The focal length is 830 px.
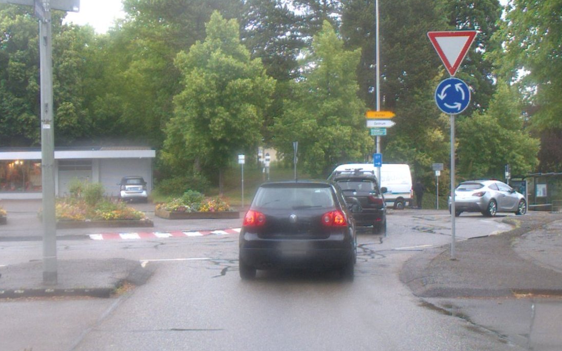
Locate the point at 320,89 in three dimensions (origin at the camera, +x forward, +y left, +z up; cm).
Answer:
(5239, -248, 513)

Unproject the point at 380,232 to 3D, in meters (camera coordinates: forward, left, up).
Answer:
(22.71, -2.69, -1.48)

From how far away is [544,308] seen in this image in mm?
9853

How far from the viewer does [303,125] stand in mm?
50885

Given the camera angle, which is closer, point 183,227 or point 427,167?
point 183,227

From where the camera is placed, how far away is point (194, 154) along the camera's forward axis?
50927mm

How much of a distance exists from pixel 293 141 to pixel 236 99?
611cm

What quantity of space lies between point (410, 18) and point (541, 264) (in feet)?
158

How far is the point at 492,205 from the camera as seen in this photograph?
3400 centimetres

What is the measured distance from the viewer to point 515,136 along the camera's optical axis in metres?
61.1

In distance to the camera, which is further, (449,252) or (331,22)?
(331,22)

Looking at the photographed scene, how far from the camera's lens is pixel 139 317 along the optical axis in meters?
9.09

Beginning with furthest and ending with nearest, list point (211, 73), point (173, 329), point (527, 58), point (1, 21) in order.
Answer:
point (1, 21)
point (211, 73)
point (527, 58)
point (173, 329)

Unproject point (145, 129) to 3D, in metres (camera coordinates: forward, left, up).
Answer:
(73.56, 12.02, 3.90)

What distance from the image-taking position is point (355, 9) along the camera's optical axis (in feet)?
222

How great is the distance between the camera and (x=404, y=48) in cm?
5731

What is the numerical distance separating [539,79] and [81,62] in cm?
5705

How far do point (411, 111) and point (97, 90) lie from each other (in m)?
30.7

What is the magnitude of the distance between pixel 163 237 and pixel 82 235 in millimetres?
2299

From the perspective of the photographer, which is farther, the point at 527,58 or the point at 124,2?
the point at 124,2

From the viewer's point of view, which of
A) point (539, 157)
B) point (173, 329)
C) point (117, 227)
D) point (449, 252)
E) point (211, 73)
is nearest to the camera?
point (173, 329)

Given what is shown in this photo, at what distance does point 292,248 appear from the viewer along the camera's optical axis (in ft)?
38.7

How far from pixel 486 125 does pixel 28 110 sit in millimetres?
36775
